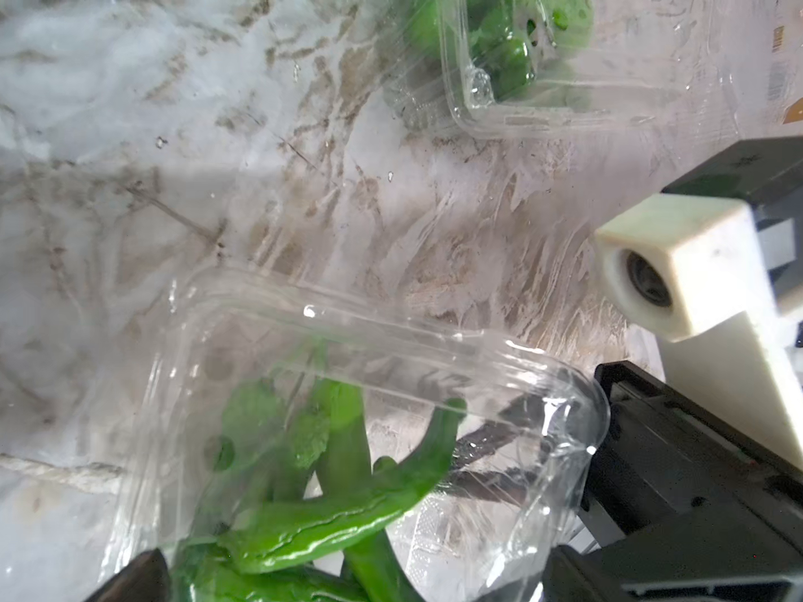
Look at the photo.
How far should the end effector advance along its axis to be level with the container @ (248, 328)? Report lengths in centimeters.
approx. 8.7 cm
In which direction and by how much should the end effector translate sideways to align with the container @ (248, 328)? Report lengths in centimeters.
left by 4.8 cm
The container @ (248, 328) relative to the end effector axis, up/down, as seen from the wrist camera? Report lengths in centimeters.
up by 2.2 cm
